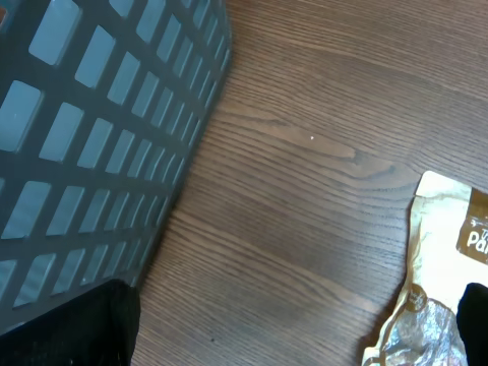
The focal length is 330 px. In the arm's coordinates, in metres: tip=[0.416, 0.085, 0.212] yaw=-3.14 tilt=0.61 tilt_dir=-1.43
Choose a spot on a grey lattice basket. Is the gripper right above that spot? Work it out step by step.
Grey lattice basket: at (95, 72)
Going straight down, the gripper lands at: (312, 253)
Gap right in the picture ~ -0.094 m
Gap up in the picture ~ 0.090 m
Picture right, in the arm's axes = (cos(yaw), sin(yaw)) = (cos(-3.14), sin(-3.14)) = (-1.000, -0.002)
Picture up, in the arm's axes = (-sin(yaw), cos(yaw)) = (0.002, -1.000)
Move = gap right * picture right + gap up * picture up = -0.094 * (-1.000, -0.002) + 0.090 * (0.002, -1.000) = (0.094, -0.090) m
New position = tip + move = (0.416, 0.085) + (0.094, -0.090) = (0.510, -0.005) m
Distance to move = sqrt(0.094**2 + (-0.090)**2) = 0.130 m
Lined up (within 0.02 m)? 0.130 >= 0.02, so no
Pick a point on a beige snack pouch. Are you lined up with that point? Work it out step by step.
Beige snack pouch: at (486, 240)
Going straight down, the gripper lands at: (312, 253)
Gap right in the picture ~ 0.147 m
Gap up in the picture ~ 0.015 m
Picture right, in the arm's axes = (cos(yaw), sin(yaw)) = (cos(-3.14), sin(-3.14)) = (-1.000, -0.002)
Picture up, in the arm's axes = (-sin(yaw), cos(yaw)) = (0.002, -1.000)
Move = gap right * picture right + gap up * picture up = 0.147 * (-1.000, -0.002) + 0.015 * (0.002, -1.000) = (-0.147, -0.015) m
New position = tip + move = (0.416, 0.085) + (-0.147, -0.015) = (0.269, 0.070) m
Distance to move = sqrt((-0.147)**2 + (-0.015)**2) = 0.148 m
Lined up (within 0.02 m)? 0.148 >= 0.02, so no
